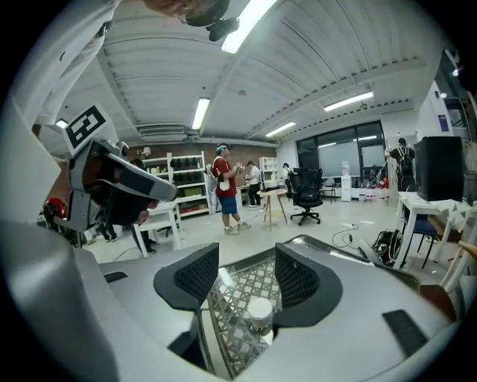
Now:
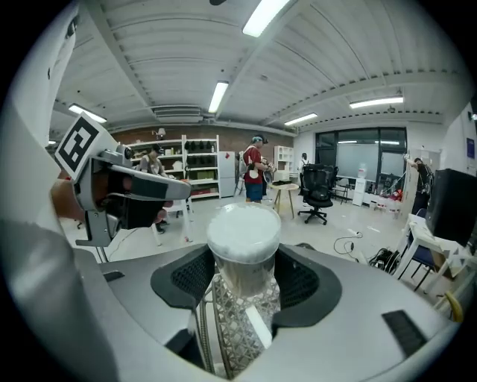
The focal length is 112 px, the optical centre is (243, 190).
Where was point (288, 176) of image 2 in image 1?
[276, 184]
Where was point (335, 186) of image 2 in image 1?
[321, 188]
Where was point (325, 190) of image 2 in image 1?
[313, 191]
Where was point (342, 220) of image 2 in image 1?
[335, 217]
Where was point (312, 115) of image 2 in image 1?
[290, 123]
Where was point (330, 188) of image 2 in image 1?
[318, 189]
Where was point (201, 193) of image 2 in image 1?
[190, 210]
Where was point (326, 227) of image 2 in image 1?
[321, 225]
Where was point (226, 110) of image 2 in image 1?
[209, 126]
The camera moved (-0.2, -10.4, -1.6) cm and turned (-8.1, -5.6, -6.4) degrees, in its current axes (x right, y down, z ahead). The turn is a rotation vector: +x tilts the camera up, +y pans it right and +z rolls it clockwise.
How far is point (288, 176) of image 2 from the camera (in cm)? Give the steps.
Match in image 1: (276, 184)
Lens distortion: small
Without the rotation = (276, 184) rotated by (8.1, 5.6, 6.4) degrees = (290, 172)
Shift in y = 172 - 176 = -4 px, too small to triangulate
Depth by eye ~ 472.3 cm
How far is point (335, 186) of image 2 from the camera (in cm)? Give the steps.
Match in image 1: (321, 188)
Lens distortion: too large to triangulate
Depth by eye ~ 327.0 cm
